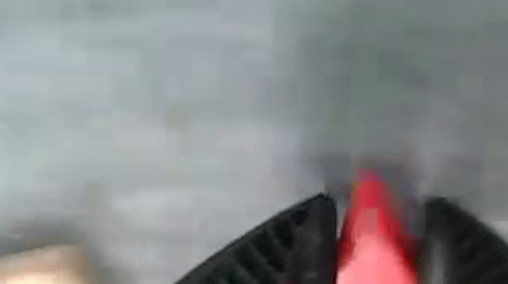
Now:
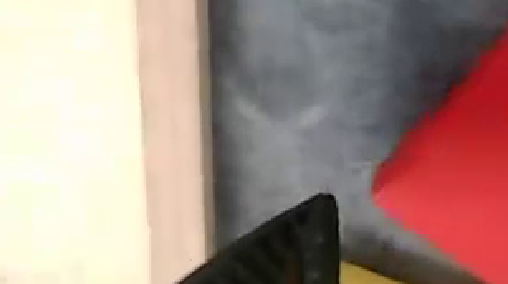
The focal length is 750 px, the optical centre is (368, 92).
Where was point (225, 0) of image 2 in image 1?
out of view
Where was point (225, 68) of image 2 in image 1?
out of view
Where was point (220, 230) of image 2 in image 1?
out of view
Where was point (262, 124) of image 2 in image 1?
out of view
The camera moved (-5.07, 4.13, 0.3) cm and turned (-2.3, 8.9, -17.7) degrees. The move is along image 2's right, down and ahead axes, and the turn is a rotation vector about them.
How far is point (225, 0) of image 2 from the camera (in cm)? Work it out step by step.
Same point in image 1: out of view, so can't triangulate
Depth by eye ≈ 13.1 cm
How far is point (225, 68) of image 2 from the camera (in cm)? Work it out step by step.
Same point in image 1: out of view, so can't triangulate
Depth by eye ≈ 13.5 cm
